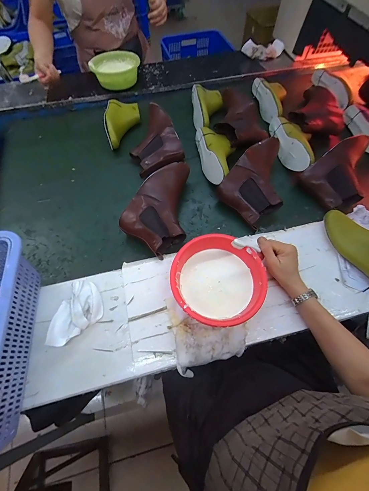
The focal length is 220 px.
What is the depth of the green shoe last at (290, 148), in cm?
72.7
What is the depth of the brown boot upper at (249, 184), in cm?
63.6
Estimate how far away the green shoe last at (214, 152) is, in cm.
69.3
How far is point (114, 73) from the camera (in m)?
0.865
